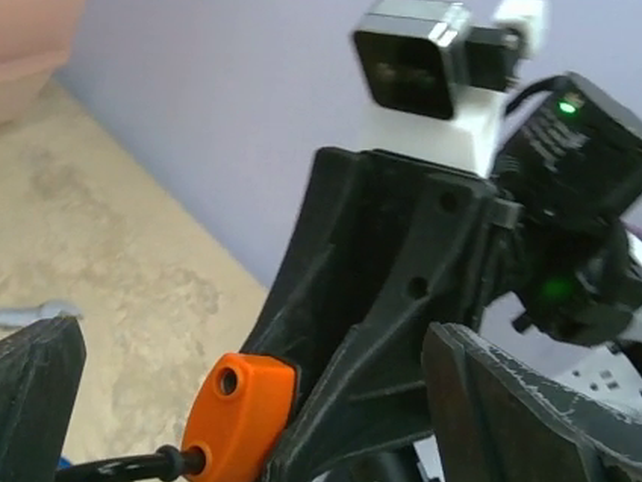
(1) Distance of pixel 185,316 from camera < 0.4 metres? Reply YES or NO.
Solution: NO
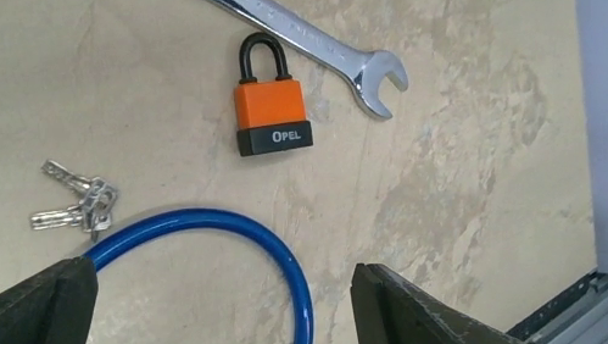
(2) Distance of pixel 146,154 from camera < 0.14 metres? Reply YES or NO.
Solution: NO
